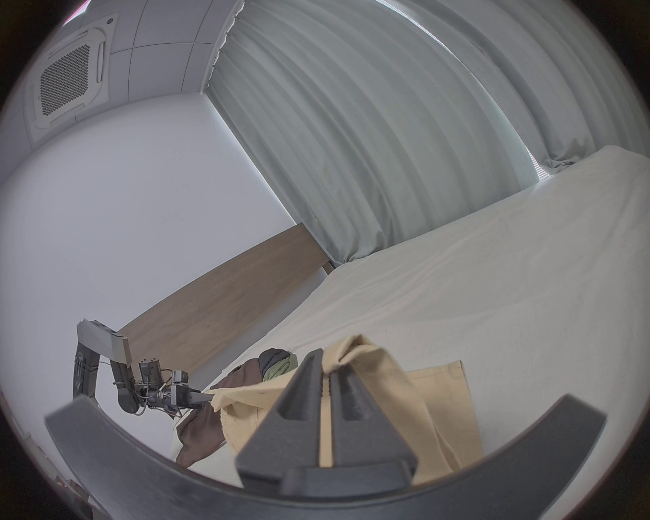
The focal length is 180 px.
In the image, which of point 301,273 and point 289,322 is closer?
point 289,322

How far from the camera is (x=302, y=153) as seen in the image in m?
1.108

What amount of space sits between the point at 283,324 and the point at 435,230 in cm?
95.1

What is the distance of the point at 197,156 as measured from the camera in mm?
1094

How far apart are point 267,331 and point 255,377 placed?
0.556 metres

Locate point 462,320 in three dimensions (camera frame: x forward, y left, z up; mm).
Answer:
(276, -271, -115)

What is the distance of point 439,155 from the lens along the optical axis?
26.49 inches

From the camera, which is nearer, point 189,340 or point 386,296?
point 386,296

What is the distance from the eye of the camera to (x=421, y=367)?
0.249 m

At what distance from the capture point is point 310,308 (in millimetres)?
899

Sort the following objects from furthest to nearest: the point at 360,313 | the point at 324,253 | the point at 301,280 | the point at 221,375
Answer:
1. the point at 324,253
2. the point at 301,280
3. the point at 221,375
4. the point at 360,313

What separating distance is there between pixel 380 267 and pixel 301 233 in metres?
0.751

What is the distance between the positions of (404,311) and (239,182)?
4.752 feet

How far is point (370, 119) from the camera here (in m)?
0.757

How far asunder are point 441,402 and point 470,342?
116 millimetres

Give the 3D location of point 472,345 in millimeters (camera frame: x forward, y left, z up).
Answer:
(218, -246, -140)

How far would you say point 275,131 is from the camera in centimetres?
112.4

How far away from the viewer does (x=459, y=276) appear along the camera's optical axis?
15.52 inches

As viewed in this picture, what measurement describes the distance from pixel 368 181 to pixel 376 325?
0.860 metres

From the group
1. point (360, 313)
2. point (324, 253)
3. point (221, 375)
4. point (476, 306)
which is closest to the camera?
point (476, 306)

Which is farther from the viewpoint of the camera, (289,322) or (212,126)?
(212,126)

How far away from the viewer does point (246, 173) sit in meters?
1.327

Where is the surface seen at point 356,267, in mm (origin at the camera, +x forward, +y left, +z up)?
(1102, -210, -40)
